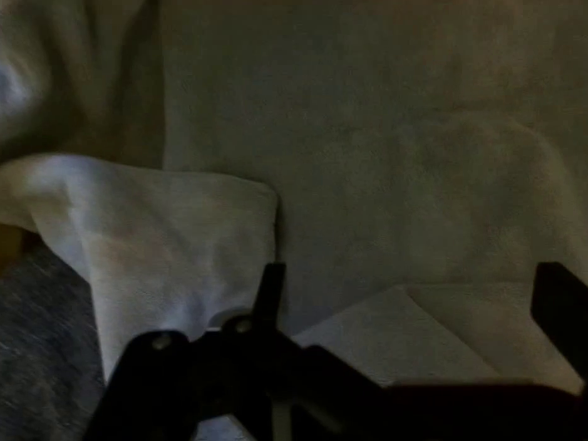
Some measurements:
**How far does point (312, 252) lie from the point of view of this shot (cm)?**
Point (312, 252) sits about 44.7cm away.

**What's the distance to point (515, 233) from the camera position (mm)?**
Close to 399mm.

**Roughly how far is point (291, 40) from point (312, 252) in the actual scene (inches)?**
It comes to 8.1in.

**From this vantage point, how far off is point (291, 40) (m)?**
Point (291, 40) sits about 0.442m away.

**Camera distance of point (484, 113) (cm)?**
Estimated at 41.3cm.

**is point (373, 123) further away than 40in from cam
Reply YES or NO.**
NO.

